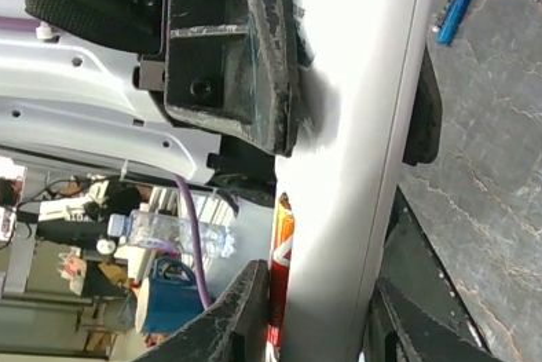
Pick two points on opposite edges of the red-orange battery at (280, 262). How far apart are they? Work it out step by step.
Actual span ≈ 3.5 cm
Endpoints: (272, 342), (287, 199)
Span in pixels = √((287 - 272)² + (342 - 199)²) = 144 px
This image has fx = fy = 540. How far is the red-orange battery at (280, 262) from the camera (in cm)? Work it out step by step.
Depth = focal length · actual span / span in pixels = 540 · 3.5 / 144 = 13.1 cm
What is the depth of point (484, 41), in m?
0.40
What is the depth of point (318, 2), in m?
0.10
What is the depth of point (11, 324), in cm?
516.1
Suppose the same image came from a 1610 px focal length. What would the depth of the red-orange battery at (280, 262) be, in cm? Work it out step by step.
Depth = focal length · actual span / span in pixels = 1610 · 3.5 / 144 = 39.1 cm
